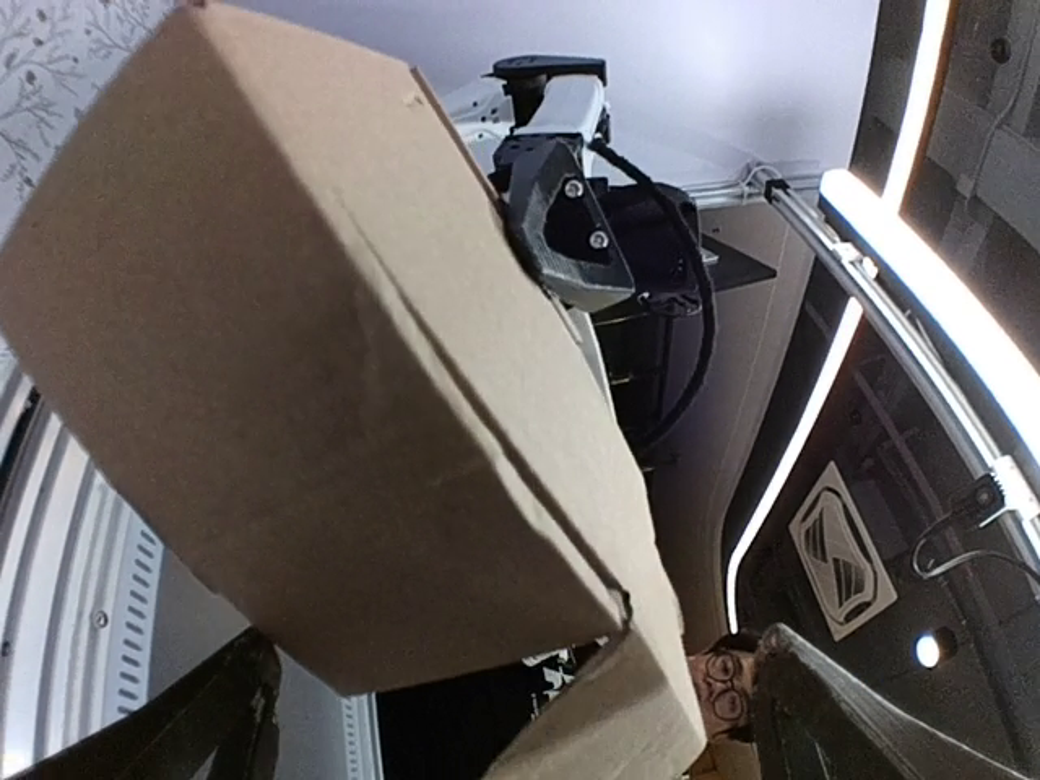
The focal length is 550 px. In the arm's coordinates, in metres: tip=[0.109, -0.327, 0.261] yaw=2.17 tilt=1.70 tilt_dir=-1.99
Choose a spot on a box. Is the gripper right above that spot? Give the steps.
Box: pixel (268, 299)
Going straight down, the gripper lands at: (516, 669)
Gap right in the image: about -0.062 m
Gap up in the image: about -0.044 m, after correcting for the viewing angle (in raw pixels, the point is above the landing spot)
Image right, in the arm's axes = (cos(yaw), sin(yaw)) = (cos(2.17), sin(2.17)) = (-0.564, 0.826)
Image up, in the arm's axes = (-sin(yaw), cos(yaw)) = (-0.826, -0.564)
Move = gap right * image right + gap up * image up = -0.062 * (-0.564, 0.826) + (-0.044) * (-0.826, -0.564) = (0.071, -0.026) m
Target = tip + move = (0.109, -0.327) + (0.071, -0.026) = (0.180, -0.353) m
Distance to move = sqrt(0.071^2 + (-0.026)^2) = 0.076 m
Lined up (within 0.02 m)? 0.076 >= 0.02, so no
